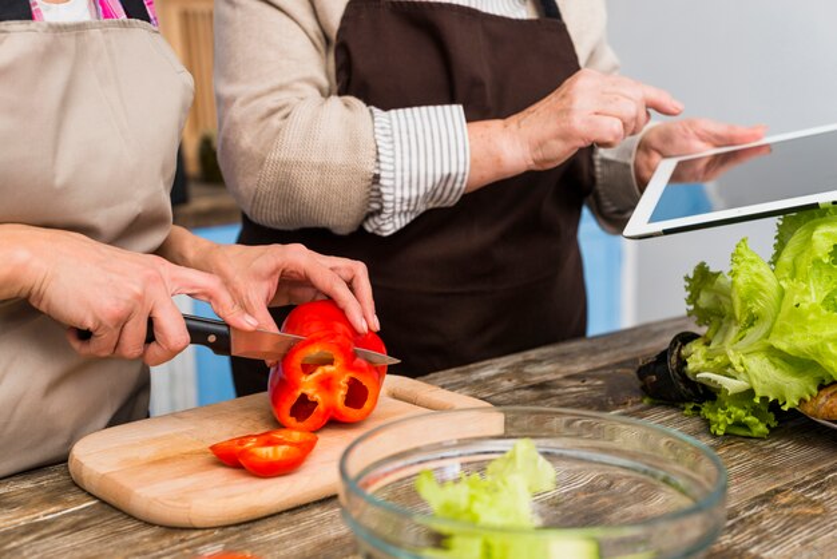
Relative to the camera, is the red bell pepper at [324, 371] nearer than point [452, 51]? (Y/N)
Y.
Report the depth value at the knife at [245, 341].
118.3 cm.
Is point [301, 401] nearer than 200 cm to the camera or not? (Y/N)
Y.
